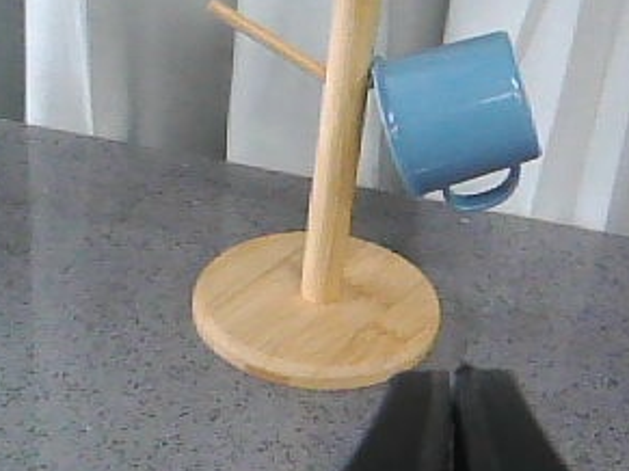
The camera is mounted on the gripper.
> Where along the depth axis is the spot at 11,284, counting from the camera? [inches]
22.8 in
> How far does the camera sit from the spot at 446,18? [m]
0.661 m
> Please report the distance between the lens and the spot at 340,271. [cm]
56.7 cm
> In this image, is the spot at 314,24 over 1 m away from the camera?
No
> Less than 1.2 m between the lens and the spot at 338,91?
Yes
